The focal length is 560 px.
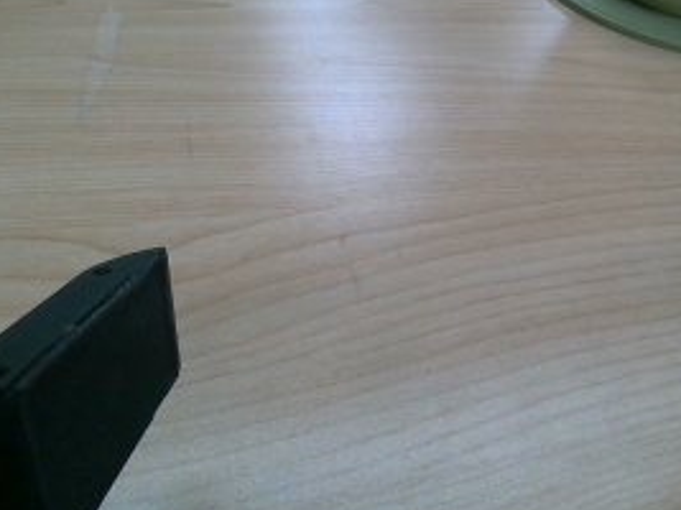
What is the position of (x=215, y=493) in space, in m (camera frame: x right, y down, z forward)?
(-0.026, 0.050, 0.120)

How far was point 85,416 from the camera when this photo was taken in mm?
70

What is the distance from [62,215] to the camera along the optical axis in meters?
0.169

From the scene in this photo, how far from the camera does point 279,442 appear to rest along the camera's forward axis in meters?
0.128

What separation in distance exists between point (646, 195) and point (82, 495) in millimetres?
201

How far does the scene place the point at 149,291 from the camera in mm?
86

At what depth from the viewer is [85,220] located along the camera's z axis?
6.61 inches

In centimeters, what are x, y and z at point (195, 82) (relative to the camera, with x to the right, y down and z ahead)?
(-5.7, -6.8, 22.1)

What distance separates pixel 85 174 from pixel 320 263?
81 millimetres

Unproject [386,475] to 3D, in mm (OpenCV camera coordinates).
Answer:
(10, 49, 124)

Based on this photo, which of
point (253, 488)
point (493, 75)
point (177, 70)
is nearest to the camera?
point (253, 488)

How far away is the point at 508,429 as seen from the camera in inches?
5.23

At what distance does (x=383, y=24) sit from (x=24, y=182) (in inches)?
7.01

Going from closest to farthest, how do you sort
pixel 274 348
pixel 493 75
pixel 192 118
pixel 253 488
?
pixel 253 488 → pixel 274 348 → pixel 192 118 → pixel 493 75

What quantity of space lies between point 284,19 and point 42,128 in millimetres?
124

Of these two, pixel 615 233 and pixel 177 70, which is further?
pixel 177 70

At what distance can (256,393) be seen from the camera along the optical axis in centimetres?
13.5

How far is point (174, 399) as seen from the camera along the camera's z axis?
5.22 inches

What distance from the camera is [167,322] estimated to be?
0.093m

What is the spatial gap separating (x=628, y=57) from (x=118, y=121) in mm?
248

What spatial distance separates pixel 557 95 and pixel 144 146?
175 mm

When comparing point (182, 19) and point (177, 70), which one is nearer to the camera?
point (177, 70)
